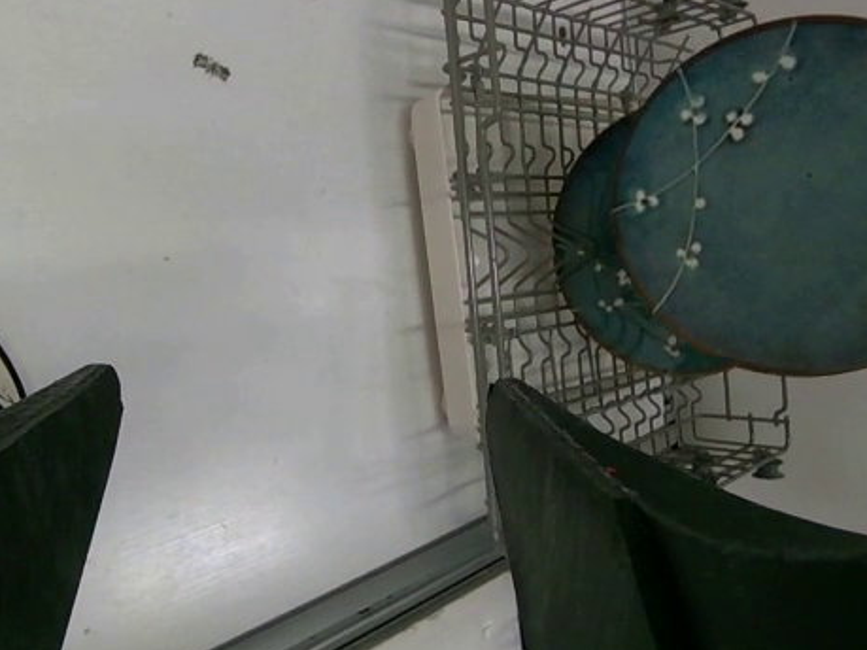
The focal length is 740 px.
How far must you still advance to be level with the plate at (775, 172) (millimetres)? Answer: 266 millimetres
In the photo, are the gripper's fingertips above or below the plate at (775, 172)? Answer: below
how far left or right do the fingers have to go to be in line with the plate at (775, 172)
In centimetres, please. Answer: 27.6 centimetres to the right
